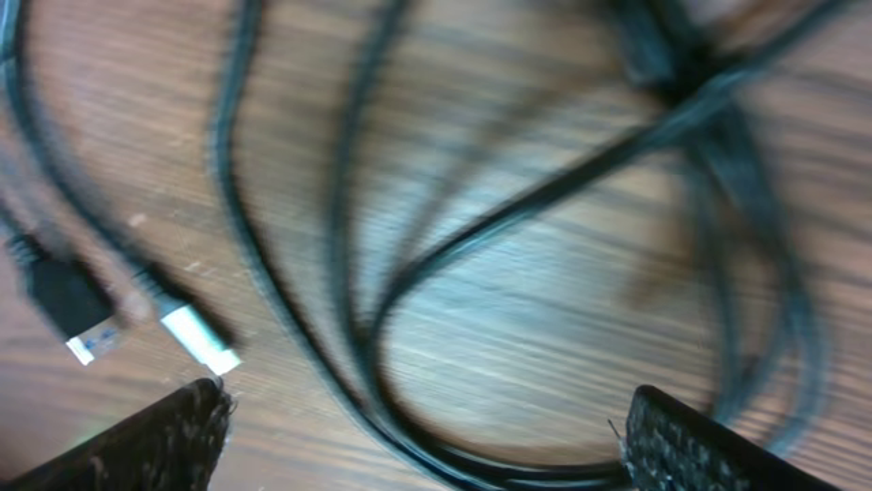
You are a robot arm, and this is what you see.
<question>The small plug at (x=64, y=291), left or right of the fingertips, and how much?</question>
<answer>From here, 13.3 cm left.</answer>
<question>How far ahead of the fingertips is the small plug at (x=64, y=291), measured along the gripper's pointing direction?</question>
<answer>Looks like 6.3 cm.</answer>
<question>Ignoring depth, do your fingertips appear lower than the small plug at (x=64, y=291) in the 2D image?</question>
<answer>Yes.</answer>
